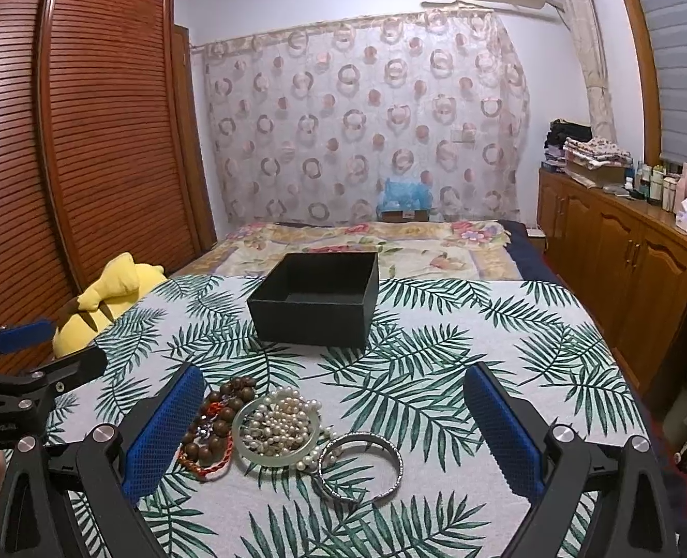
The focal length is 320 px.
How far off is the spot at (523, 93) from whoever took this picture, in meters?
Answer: 1.628 m
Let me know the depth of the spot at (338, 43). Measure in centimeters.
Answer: 173.4 cm
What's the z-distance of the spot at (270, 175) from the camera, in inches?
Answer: 87.6 in
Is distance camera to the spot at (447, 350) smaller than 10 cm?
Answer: No
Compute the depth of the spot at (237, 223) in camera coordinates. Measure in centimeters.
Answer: 245.3 cm
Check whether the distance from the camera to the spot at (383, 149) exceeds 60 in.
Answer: Yes
